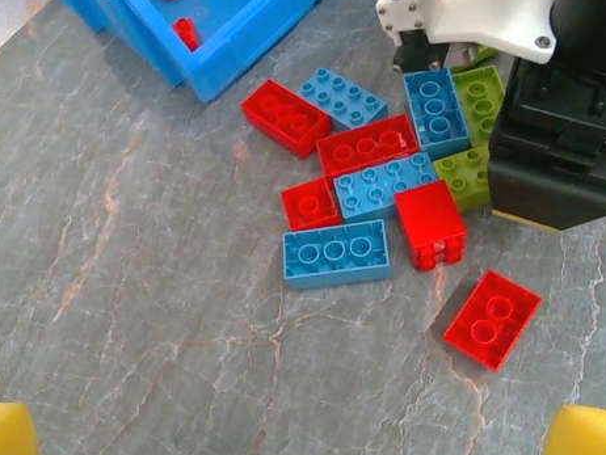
(1) Lateral alignment with the slanted blue brick at pixel (345, 255): which direction should the gripper move?
Solution: right
(2) For avoiding the long blue brick at pixel (350, 105), which lateral direction is correct for the gripper?
Solution: left
(3) Vertically in the image, from the long blue brick at pixel (350, 105) to the slanted blue brick at pixel (345, 255): up or down?
Solution: down
